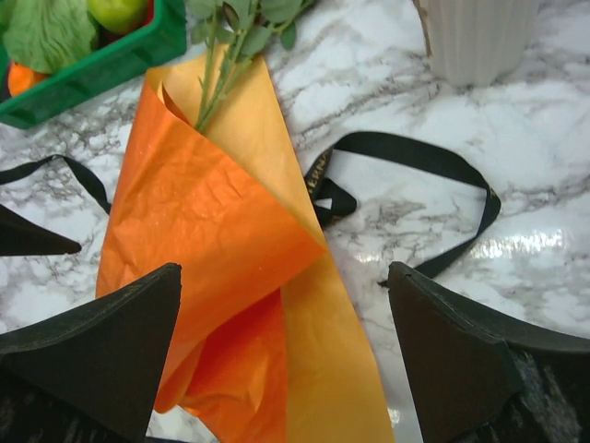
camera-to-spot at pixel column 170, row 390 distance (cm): 26.6
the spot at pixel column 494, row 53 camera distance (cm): 27.0
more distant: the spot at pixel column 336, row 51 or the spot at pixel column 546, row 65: spot at pixel column 336, row 51
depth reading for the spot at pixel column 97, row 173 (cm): 49.5
